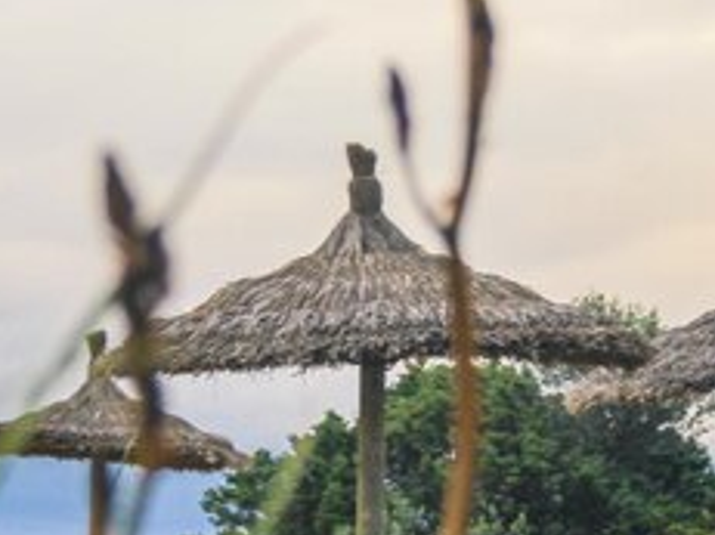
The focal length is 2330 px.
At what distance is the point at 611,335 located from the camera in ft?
41.5

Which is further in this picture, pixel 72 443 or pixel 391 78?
pixel 72 443

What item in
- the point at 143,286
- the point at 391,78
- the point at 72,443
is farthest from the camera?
the point at 72,443

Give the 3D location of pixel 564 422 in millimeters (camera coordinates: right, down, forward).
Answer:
(1614, 1205, 18156)

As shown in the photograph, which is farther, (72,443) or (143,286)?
(72,443)

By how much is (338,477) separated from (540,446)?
1.54 meters

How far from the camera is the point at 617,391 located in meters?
14.9

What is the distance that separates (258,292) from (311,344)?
0.69 m

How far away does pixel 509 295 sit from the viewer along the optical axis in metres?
12.7

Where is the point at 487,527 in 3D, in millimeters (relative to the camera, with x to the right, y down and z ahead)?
(942, 1885, 16889)

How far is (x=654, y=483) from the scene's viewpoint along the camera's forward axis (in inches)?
719

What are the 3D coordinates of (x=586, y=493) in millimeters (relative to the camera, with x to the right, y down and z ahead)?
(1734, 1711, 17645)

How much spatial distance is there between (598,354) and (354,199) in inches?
62.6

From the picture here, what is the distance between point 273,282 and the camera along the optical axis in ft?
41.5

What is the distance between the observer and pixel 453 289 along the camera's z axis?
3.29 ft

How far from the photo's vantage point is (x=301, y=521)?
1756cm

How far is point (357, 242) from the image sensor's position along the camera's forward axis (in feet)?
41.7

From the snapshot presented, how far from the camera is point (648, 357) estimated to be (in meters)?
12.9

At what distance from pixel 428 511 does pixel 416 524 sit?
12.6 inches

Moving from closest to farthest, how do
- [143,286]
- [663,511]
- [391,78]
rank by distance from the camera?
1. [143,286]
2. [391,78]
3. [663,511]

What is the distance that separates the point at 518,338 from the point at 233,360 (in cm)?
150

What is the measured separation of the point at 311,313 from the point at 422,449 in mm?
5615
